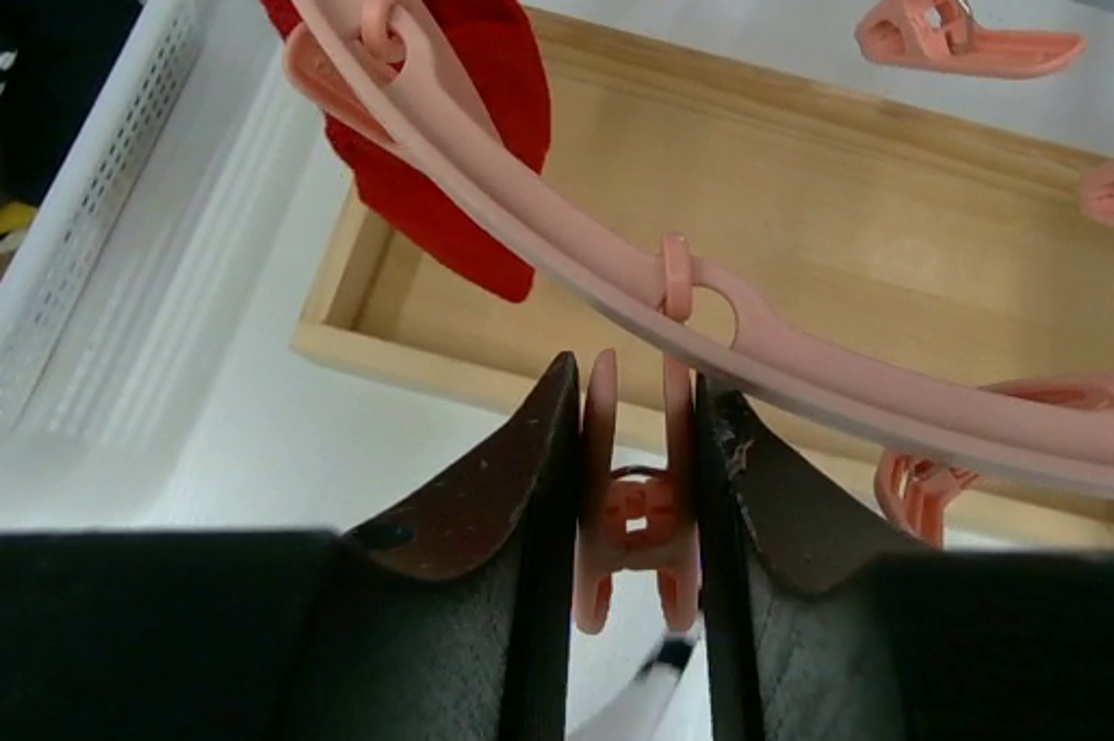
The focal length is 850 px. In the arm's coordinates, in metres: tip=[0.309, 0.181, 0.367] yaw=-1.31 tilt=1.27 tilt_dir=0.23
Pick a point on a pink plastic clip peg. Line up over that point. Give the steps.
Pink plastic clip peg: pixel (631, 518)
Going straight down, the gripper lands at: (641, 369)
Error right in the image: about -0.003 m
Error up in the image: about -0.027 m
Image right, in the arm's axes = (cos(yaw), sin(yaw)) = (cos(-1.31), sin(-1.31)) = (0.258, -0.966)
Image up, in the arm's axes = (-sin(yaw), cos(yaw)) = (0.966, 0.258)
Move = error right * image right + error up * image up = -0.003 * (0.258, -0.966) + (-0.027) * (0.966, 0.258) = (-0.027, -0.004) m
Goal = tip + move = (0.309, 0.181) + (-0.027, -0.004) = (0.282, 0.177) m
Distance to move = sqrt((-0.027)^2 + (-0.004)^2) = 0.027 m
Already lined up (within 0.02 m)? 0.027 >= 0.02, so no
